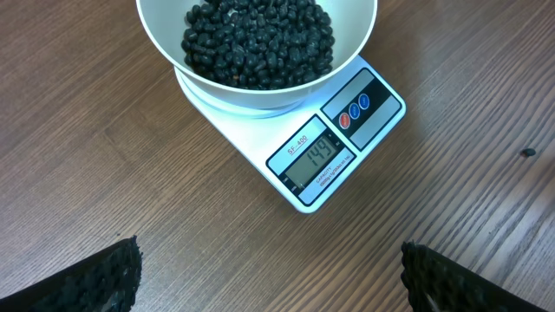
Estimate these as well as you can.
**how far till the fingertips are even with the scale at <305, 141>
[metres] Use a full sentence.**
The along-axis distance from the fingertips to the scale at <305, 141> works out to 0.165 m.

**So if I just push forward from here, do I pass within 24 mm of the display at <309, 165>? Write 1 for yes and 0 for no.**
0

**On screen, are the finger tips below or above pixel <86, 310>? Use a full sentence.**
In the 2D image, the finger tips are above pixel <86, 310>.

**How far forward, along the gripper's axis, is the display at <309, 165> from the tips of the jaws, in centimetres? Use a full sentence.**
Counting only the direction the gripper points, the display at <309, 165> is ahead of the jaw tips by 15.4 cm.

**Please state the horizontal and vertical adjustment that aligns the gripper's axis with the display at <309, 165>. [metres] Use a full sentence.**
To center the display at <309, 165> on the tool axis, the gripper moves 0.028 m right and 0.046 m down.

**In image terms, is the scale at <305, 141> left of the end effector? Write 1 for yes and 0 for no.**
0

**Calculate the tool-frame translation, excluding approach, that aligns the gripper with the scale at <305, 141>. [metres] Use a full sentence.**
The alignment correction needed for the scale at <305, 141> in gripper coordinates is 0.025 m right and 0.028 m down.

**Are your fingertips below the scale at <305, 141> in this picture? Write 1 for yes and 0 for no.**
1.

